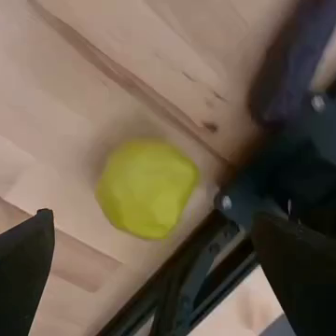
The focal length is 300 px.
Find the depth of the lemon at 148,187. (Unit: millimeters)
The distance from the camera to the lemon at 148,187 is 204 mm.
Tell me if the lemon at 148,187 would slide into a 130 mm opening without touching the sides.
yes
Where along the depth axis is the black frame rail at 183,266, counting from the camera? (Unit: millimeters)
In this image, the depth of the black frame rail at 183,266 is roughly 286 mm.
